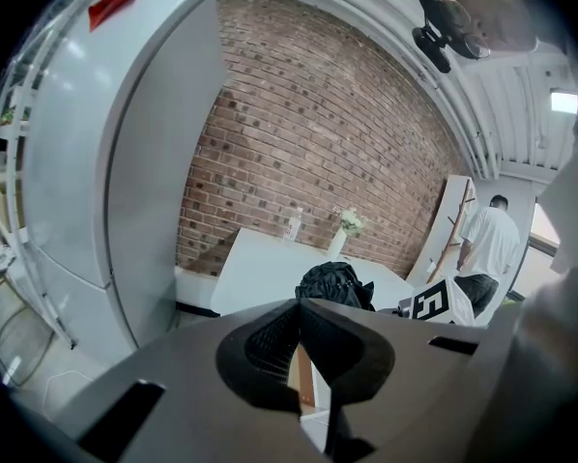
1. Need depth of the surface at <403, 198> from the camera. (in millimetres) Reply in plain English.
The depth at the surface at <403, 198> is 1008 mm.
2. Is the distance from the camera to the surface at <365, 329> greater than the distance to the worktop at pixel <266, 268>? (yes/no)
no
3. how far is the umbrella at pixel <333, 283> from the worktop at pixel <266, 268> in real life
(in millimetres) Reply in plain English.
The distance from the worktop at pixel <266, 268> to the umbrella at pixel <333, 283> is 382 mm.
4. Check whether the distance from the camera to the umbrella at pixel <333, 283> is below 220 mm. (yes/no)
yes
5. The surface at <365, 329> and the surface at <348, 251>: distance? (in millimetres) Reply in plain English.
A string stretched from the surface at <365, 329> to the surface at <348, 251> would measure 1068 mm.
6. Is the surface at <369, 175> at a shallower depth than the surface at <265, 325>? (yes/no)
no
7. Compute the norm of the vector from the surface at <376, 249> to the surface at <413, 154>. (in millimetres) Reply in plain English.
The straight-line distance between the surface at <376, 249> and the surface at <413, 154> is 890 mm.
